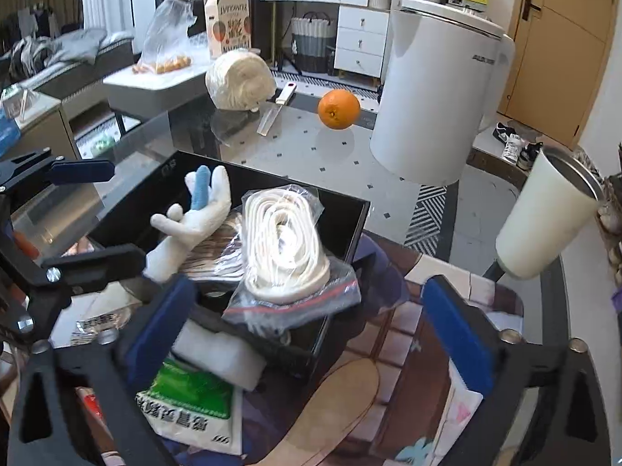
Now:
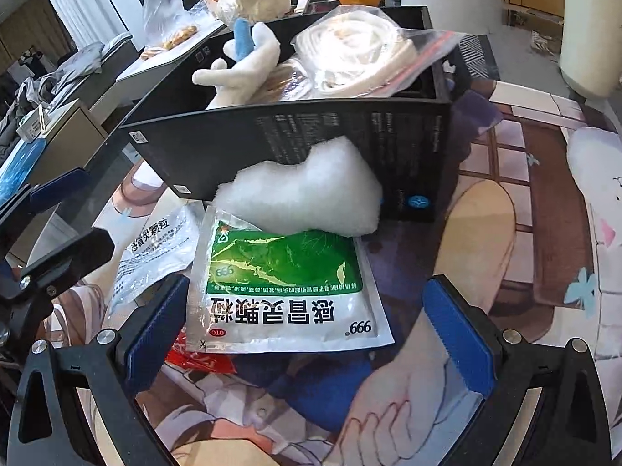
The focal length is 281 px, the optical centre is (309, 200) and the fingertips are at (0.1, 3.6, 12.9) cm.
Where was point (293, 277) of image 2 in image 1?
[186, 398]
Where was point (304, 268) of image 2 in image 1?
[195, 394]
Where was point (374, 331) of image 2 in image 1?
[229, 444]
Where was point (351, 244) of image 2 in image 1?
[231, 388]
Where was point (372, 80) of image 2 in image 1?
[283, 298]
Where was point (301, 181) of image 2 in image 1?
[207, 350]
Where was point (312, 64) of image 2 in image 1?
[248, 245]
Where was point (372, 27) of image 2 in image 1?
[305, 232]
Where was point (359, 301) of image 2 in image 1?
[225, 425]
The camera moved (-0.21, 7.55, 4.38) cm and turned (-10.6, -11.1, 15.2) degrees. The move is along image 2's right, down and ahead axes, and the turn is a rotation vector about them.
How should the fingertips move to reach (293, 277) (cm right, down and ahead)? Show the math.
In image 1: (186, 398)
Lens distortion: too large to triangulate
Estimated depth ≈ 11.4 cm
Right of the camera = (x − centre x) × depth / focal length = (293 − 309) × 11.4 / 281 = -0.6 cm
Down from the camera = (y − centre y) × depth / focal length = (277 − 200) × 11.4 / 281 = 3.1 cm
Offset = (right, down, depth) − fingertips = (-0.6, 3.1, 11.4) − (0.1, 3.6, 12.9) = (-0.7, -0.5, -1.5) cm
Between the fingers? yes
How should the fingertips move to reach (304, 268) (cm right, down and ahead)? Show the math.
In image 1: (195, 394)
Lens distortion: too large to triangulate
Estimated depth ≈ 11.6 cm
Right of the camera = (x − centre x) × depth / focal length = (304 − 309) × 11.6 / 281 = -0.2 cm
Down from the camera = (y − centre y) × depth / focal length = (268 − 200) × 11.6 / 281 = 2.8 cm
Offset = (right, down, depth) − fingertips = (-0.2, 2.8, 11.6) − (0.1, 3.6, 12.9) = (-0.3, -0.8, -1.3) cm
Between the fingers? maybe
